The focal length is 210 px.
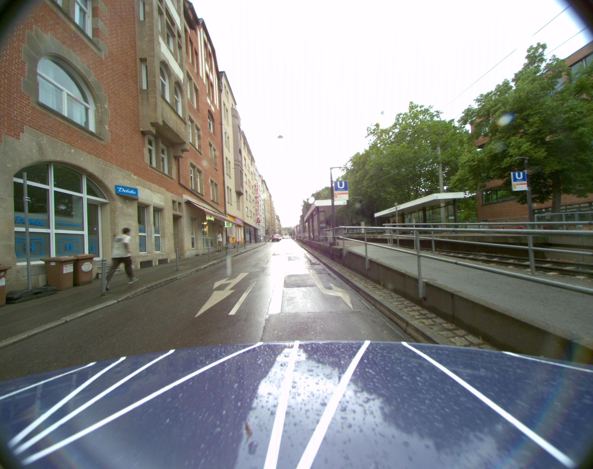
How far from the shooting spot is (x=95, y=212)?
800 cm

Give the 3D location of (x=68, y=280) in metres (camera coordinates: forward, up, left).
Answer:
(5.81, -1.22, 6.40)

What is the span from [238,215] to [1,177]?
23610mm

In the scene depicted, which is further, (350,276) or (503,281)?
(350,276)

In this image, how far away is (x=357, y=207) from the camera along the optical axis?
40479 millimetres

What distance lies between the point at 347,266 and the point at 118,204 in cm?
940

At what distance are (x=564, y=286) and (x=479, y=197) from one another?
32.3 m

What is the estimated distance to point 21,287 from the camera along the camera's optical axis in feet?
16.9

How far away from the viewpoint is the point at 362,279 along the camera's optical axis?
250 inches

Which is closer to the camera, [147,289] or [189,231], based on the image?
[147,289]

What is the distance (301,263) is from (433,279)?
830 cm

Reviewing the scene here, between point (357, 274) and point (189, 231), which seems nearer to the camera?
point (357, 274)

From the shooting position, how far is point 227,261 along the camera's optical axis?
45.0ft

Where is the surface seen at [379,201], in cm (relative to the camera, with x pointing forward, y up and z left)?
(4144, 698, -1621)

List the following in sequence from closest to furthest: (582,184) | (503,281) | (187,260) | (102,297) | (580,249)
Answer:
1. (503,281)
2. (102,297)
3. (580,249)
4. (187,260)
5. (582,184)

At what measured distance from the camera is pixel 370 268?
5.69m

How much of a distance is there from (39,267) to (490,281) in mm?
11027

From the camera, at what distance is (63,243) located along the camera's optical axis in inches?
254

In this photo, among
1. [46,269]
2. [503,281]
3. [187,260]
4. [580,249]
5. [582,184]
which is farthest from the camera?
[582,184]

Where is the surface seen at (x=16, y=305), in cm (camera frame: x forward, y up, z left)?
(466, -153, 630)

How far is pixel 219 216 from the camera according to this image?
1849cm

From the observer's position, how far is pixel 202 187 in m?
16.8

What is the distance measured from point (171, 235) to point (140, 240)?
1923mm
